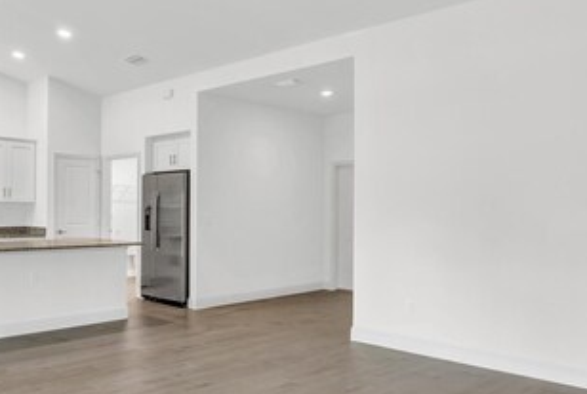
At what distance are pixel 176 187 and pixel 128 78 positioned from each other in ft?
5.69

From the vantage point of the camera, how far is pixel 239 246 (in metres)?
7.67

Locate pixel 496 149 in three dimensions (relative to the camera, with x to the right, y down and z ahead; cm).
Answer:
(157, -38, 500)

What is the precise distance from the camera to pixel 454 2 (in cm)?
512

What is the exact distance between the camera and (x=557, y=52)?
15.5 feet

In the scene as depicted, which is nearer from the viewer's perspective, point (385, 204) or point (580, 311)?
point (580, 311)

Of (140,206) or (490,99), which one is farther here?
(140,206)

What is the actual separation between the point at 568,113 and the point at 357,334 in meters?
2.58

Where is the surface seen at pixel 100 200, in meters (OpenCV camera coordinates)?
(-3.02, 0.06, 8.38)

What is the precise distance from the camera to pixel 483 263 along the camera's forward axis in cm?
504

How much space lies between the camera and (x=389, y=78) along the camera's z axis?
5534 mm

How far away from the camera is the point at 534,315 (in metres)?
4.82

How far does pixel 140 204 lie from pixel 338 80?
3.21 meters

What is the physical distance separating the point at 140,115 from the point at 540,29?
5089 millimetres

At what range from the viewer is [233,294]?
7562mm

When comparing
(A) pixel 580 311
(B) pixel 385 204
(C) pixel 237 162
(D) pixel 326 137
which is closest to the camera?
(A) pixel 580 311

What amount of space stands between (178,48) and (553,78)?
3759mm

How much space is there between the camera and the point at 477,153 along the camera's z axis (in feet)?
16.7

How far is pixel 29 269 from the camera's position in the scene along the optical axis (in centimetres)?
523

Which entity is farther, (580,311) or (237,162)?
(237,162)

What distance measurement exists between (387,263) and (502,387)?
1.45 m

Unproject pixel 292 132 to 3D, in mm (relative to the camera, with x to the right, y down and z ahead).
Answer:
(-70, -961, 8581)

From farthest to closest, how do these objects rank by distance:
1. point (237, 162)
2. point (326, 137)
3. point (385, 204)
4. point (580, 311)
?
point (326, 137), point (237, 162), point (385, 204), point (580, 311)
